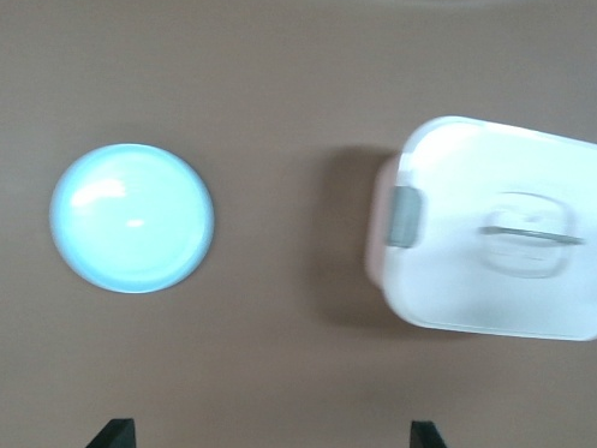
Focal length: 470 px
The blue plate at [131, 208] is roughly 19.6 centimetres across.
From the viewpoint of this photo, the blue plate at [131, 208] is 58.8 centimetres away.
